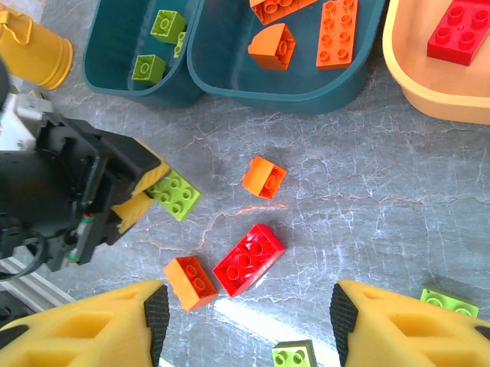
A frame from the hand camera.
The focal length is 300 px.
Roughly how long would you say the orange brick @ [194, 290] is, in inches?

2.0 in

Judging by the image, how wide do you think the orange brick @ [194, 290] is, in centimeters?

3.5 cm

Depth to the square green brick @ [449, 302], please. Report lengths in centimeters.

19.6 cm

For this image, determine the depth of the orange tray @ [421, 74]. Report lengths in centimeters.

23.8 cm

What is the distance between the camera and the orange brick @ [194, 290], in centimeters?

27.7 cm

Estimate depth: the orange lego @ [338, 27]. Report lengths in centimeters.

27.0 cm

